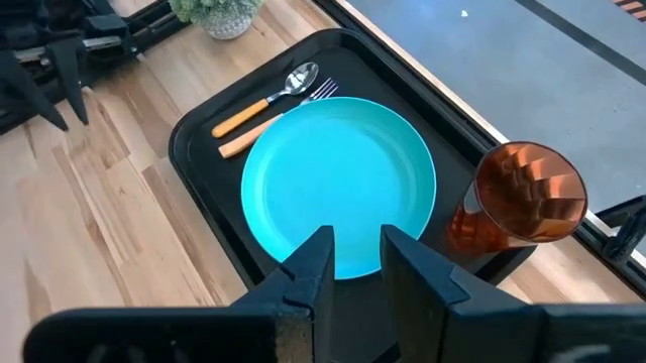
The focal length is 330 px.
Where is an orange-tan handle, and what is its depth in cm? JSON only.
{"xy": [234, 121], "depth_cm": 51.2}
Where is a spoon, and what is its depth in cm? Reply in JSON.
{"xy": [301, 77], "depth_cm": 52.7}
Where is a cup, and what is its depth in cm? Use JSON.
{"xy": [521, 210], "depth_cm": 35.1}
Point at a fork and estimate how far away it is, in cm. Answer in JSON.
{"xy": [234, 146], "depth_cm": 49.2}
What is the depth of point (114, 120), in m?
0.547
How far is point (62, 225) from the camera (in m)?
0.481
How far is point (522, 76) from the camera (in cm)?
149.4
